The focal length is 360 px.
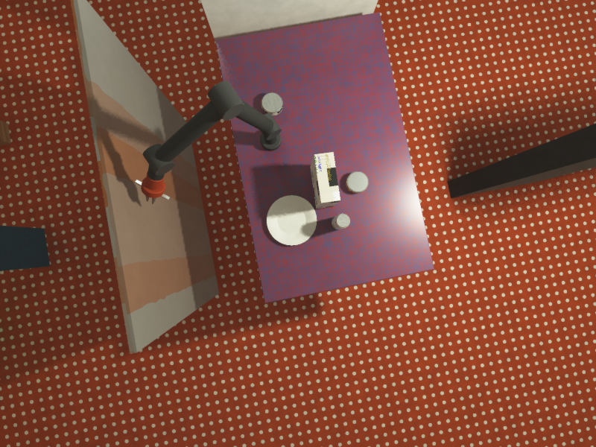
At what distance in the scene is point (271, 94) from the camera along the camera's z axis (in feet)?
4.69

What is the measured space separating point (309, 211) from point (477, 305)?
151.9 centimetres

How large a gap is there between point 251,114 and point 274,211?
0.48 m

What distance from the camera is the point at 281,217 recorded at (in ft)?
4.70

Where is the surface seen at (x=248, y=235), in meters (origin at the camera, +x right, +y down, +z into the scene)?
(-0.312, 0.077, 2.298)

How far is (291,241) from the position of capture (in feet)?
4.65

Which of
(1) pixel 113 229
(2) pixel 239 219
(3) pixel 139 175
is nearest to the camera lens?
(1) pixel 113 229

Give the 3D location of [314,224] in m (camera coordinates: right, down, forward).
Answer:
(0.062, 0.004, 1.422)

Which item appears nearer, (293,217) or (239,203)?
(293,217)

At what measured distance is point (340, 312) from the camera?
7.505 feet

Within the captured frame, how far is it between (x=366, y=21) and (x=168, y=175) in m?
1.08

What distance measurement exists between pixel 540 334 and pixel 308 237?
1.86 meters

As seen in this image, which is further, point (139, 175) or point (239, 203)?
point (239, 203)

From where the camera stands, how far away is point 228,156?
7.621 feet

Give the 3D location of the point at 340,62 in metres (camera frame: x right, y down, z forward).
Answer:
(0.171, -0.654, 1.480)

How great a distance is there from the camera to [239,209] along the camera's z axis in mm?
2306

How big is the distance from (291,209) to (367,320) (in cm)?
117.6

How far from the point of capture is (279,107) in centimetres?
142.6

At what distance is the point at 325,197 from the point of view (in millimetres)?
1240

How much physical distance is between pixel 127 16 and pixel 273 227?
75.98 inches

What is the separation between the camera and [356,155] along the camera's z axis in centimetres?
146.0

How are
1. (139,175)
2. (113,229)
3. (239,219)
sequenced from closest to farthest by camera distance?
(113,229)
(139,175)
(239,219)
